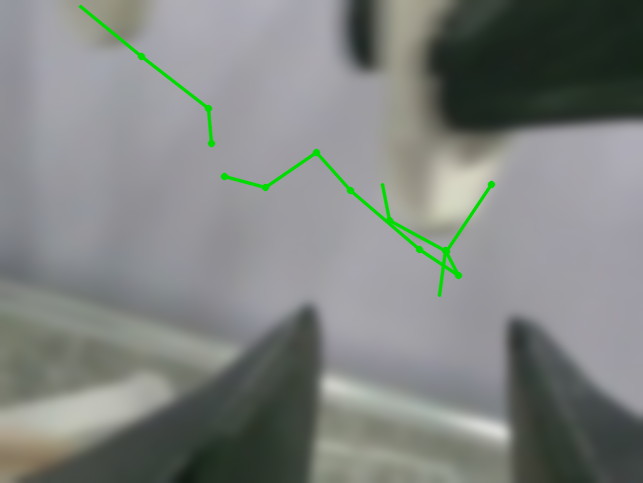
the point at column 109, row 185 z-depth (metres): 0.635
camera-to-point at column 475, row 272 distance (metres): 0.613
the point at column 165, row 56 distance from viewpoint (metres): 0.568
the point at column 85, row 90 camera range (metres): 0.596
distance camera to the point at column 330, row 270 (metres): 0.636
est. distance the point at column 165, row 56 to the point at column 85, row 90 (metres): 0.065
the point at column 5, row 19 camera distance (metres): 0.580
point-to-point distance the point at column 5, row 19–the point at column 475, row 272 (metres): 0.349
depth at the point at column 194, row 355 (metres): 0.646
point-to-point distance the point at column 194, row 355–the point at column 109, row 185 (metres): 0.134
